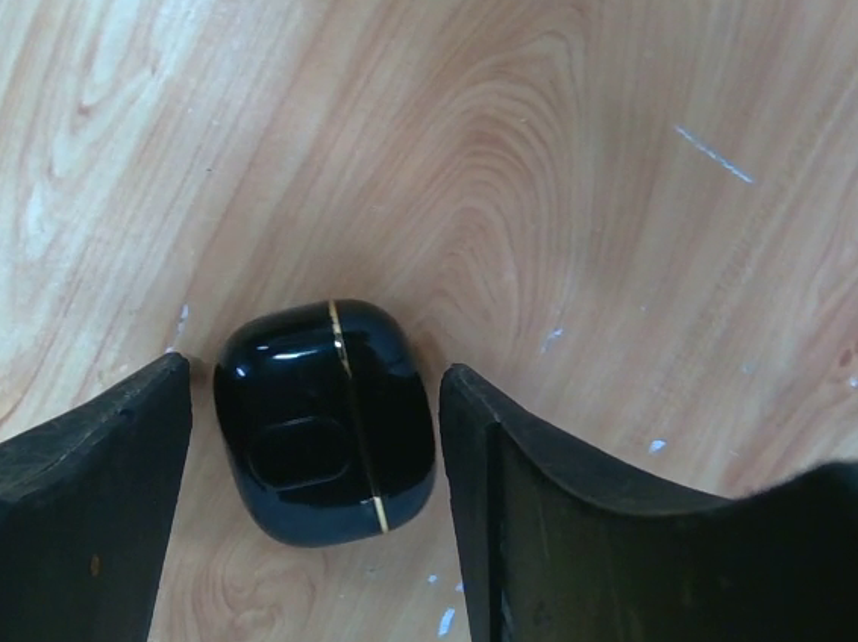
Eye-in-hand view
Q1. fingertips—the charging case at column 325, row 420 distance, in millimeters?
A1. 15 mm

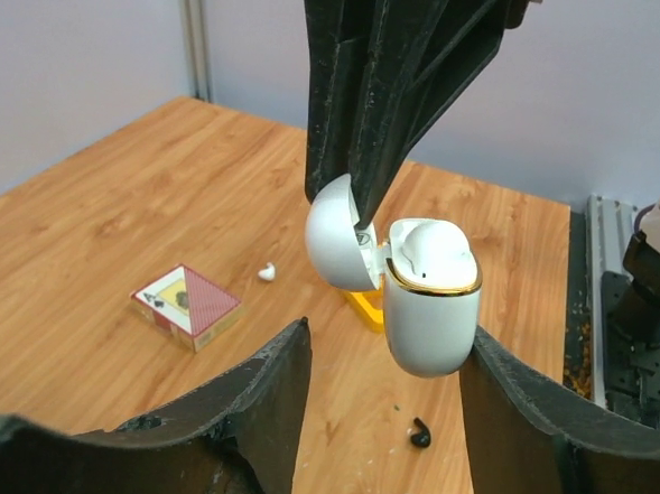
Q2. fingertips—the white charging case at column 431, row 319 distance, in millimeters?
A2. 39 mm

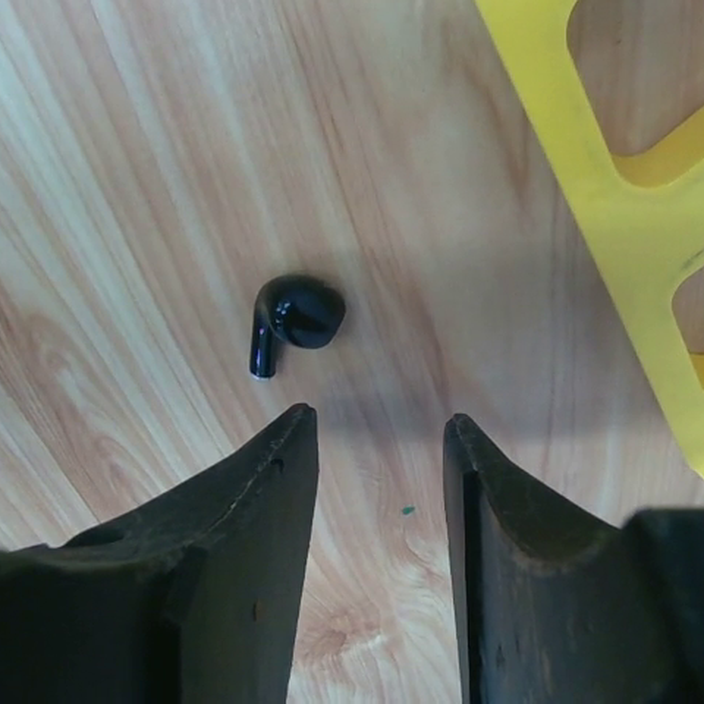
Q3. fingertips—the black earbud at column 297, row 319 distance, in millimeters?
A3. 33 mm

